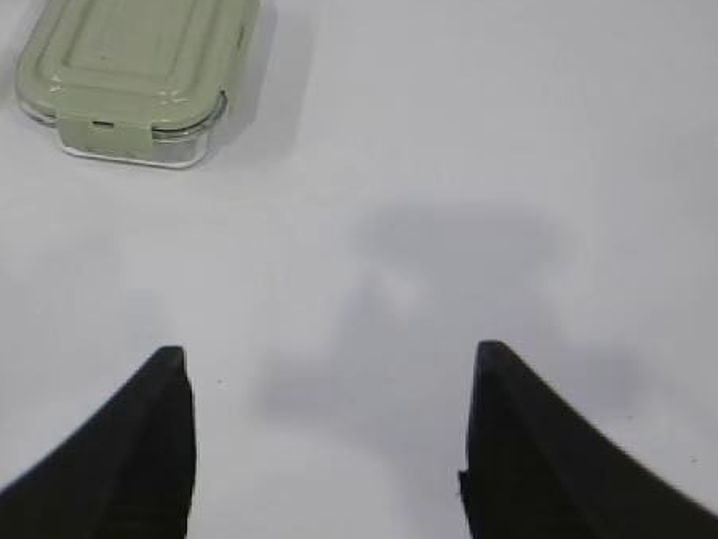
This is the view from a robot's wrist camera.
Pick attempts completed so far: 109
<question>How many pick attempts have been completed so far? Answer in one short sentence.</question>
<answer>So far, 109 pick attempts have been completed.</answer>
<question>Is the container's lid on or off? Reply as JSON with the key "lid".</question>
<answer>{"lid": "on"}</answer>
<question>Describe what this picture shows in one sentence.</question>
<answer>A clear container with a pale green lid sits at the upper left of a white surface, with two dark gripper fingers reaching in from the bottom edge.</answer>
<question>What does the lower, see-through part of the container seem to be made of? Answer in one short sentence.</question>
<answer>It seems to be made of clear glass or plastic.</answer>
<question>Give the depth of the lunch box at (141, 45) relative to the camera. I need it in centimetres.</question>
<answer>39.1cm</answer>
